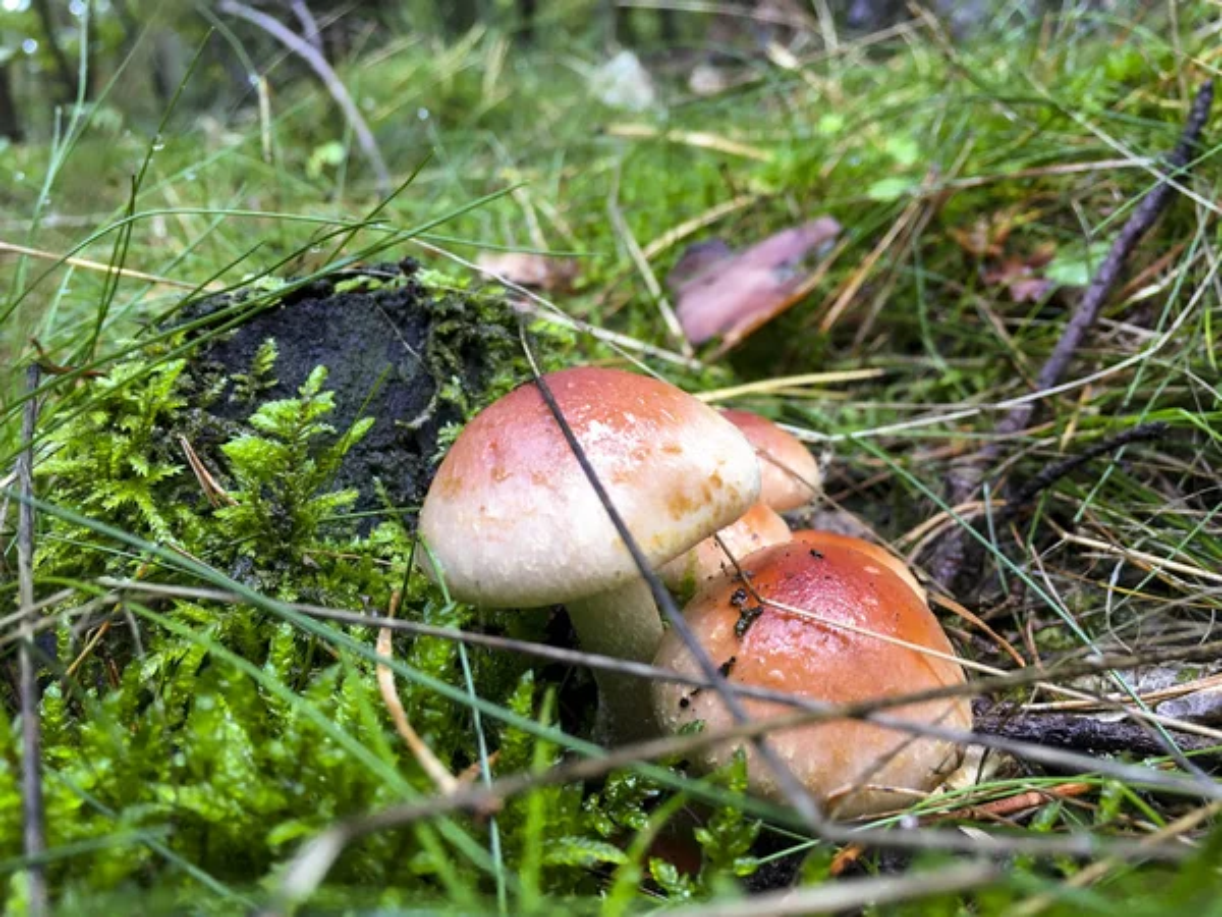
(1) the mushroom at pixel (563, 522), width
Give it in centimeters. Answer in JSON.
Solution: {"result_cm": 5.7}
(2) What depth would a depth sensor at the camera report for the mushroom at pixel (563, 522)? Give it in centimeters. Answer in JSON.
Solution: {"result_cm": 16.1}
